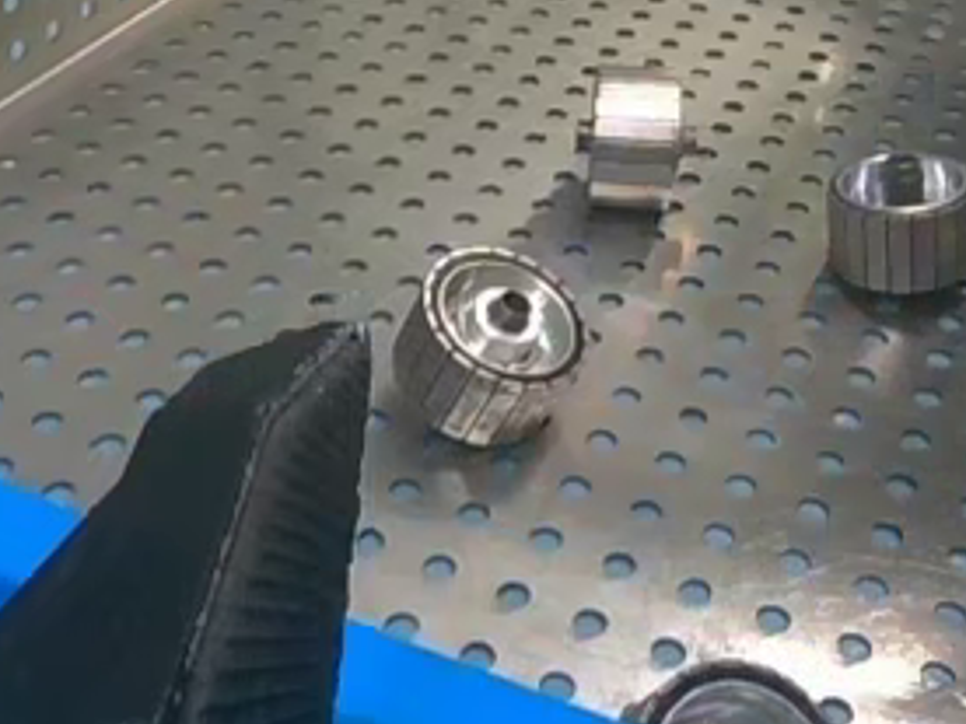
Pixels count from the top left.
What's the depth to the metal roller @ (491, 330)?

about 27.1 cm

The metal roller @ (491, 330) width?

about 3.3 cm

